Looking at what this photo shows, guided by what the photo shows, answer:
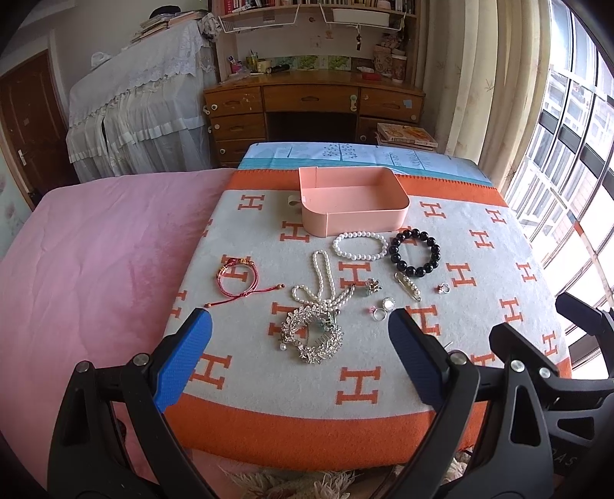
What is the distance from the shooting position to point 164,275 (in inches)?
19.26

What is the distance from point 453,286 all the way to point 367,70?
4.868 feet

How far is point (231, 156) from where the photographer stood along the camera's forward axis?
1369 mm

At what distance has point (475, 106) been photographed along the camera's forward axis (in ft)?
1.786

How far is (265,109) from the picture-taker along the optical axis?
1115 millimetres

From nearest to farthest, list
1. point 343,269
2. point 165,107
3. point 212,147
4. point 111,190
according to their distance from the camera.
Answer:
point 343,269 → point 111,190 → point 165,107 → point 212,147

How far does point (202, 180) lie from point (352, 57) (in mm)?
1344

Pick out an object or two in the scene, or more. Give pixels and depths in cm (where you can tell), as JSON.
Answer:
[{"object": "pearl necklace", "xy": [321, 284]}, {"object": "black bead bracelet", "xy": [415, 252]}, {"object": "empty pink box", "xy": [352, 199], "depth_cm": 42.8}, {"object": "red cord bracelet", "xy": [238, 277]}, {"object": "blanket", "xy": [499, 276], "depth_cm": 29.3}, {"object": "wooden desk", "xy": [313, 104], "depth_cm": 106.7}]

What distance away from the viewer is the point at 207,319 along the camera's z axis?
106mm

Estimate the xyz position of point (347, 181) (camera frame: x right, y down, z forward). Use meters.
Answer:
(0.090, -0.115, 0.445)

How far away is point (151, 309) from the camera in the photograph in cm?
42.6

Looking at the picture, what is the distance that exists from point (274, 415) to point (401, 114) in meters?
1.302

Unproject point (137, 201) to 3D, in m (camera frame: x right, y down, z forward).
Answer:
(-0.586, -0.140, 0.691)

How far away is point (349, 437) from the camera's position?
18.1cm

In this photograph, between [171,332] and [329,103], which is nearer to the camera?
[171,332]

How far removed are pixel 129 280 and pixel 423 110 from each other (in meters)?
1.440

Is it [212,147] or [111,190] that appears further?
[212,147]

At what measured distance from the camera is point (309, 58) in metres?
1.277
